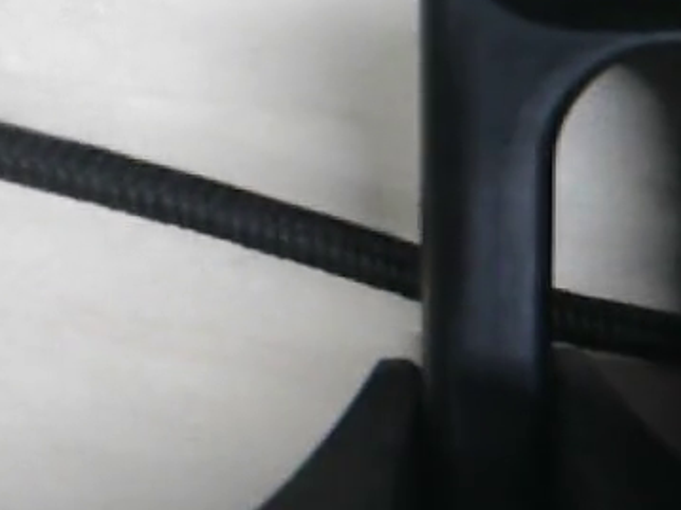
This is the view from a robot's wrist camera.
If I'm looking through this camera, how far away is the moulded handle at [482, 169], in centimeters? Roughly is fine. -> 9 centimeters.
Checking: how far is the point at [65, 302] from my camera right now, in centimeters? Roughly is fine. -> 13 centimeters.
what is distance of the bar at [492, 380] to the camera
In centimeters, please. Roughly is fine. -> 10 centimeters.
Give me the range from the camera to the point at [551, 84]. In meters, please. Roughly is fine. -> 0.09 meters.
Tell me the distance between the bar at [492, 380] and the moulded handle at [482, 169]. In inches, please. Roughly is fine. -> 1 inch.
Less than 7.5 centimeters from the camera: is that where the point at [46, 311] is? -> No.
